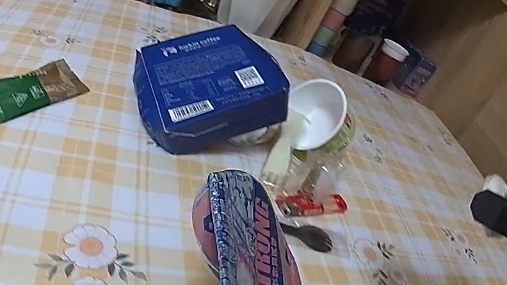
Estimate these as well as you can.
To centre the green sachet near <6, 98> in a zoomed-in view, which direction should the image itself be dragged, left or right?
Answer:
Right.
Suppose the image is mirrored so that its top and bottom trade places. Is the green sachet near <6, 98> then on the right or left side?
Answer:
Left.
